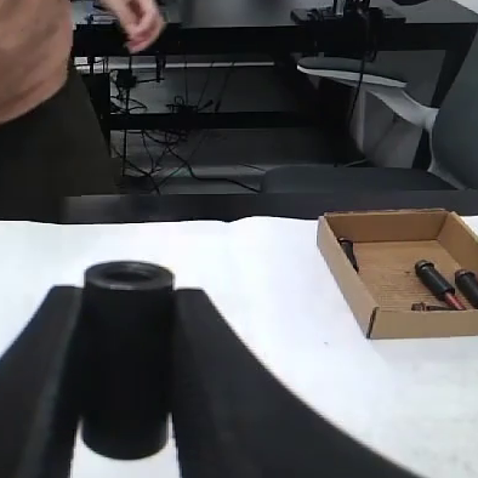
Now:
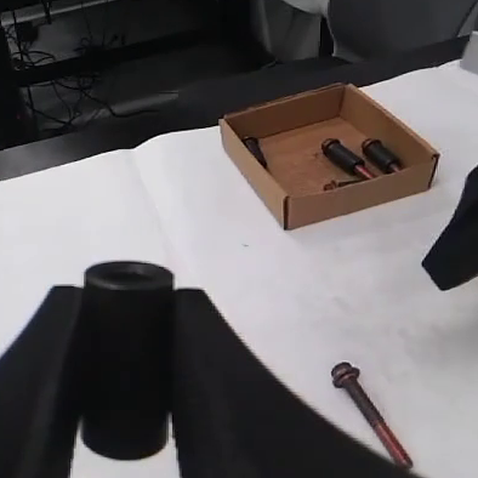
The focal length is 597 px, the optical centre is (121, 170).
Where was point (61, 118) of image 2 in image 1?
[142, 168]
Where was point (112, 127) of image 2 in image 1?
[209, 197]
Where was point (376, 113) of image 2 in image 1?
[475, 246]
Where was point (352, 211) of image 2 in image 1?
[437, 336]
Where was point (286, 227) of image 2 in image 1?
[369, 336]
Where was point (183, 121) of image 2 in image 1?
[280, 208]
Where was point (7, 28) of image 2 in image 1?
[111, 72]
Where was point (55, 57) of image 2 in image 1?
[147, 108]
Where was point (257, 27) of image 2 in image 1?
[353, 123]
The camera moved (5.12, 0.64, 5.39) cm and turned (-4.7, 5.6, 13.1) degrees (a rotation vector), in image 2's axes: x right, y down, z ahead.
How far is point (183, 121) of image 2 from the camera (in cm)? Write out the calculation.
In image 1: (280, 208)
Lens distortion: small
Corrected for the turn = (280, 208) rotated by (4.7, -5.6, -13.1) degrees = (218, 129)
Disparity in x = 218 - 183 = 35 px
Pixels from centre = 218 - 121 = 97 px
Depth = (focal length * move right - pixels from centre * move ahead) / disparity = (597 * 5.12 - 97 * 5.39) / 35 = (3056.64 - 522.83) / 35 = 2533.81 / 35 = 72.4 cm
